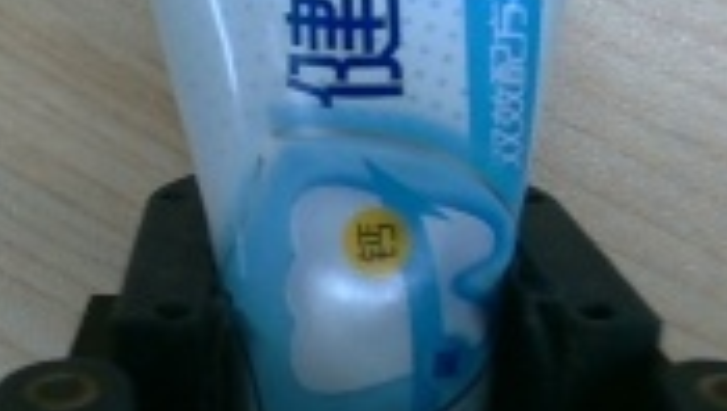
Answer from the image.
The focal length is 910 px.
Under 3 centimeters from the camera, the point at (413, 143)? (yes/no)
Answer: No
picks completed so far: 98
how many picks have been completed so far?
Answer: 98 picks have been completed so far.
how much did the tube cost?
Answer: can't tell from the photo
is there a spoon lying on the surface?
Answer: no, there isn't
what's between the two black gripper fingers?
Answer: a blue and white tube
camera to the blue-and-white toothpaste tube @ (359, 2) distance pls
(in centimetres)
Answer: 7.4 centimeters
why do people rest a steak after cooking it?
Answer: so it keeps its juices
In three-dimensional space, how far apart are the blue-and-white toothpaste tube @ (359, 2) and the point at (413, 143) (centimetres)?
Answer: 1.2 centimeters
